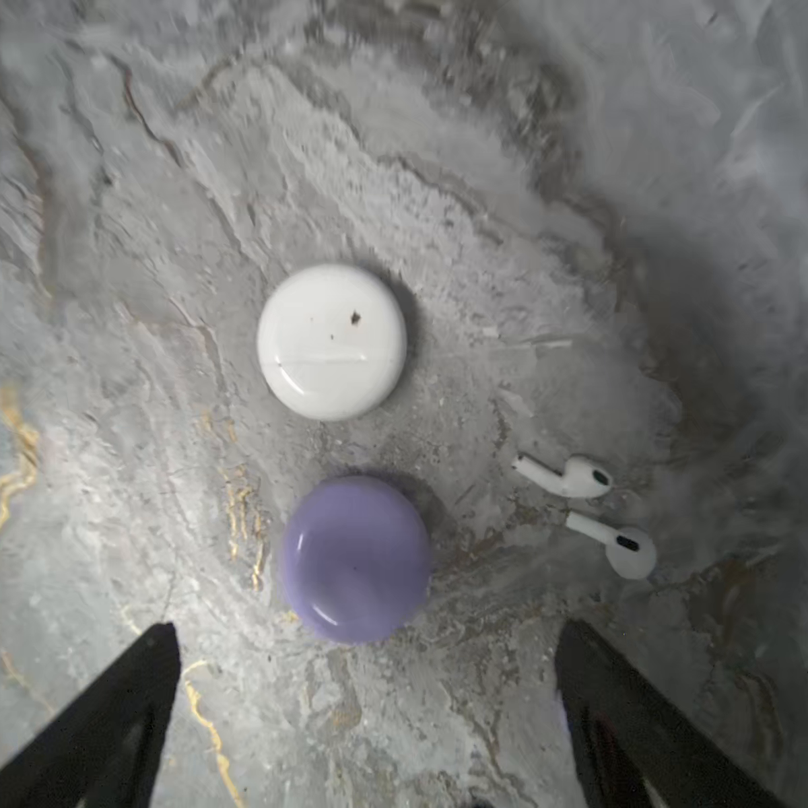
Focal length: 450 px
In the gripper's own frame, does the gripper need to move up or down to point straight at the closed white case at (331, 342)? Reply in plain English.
Go up.
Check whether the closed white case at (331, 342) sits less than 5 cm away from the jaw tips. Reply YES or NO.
NO
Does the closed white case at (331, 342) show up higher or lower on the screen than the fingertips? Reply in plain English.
In the photo, the closed white case at (331, 342) appears higher than the fingertips.
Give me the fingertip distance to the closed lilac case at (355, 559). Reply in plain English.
4.7 cm in a straight line.
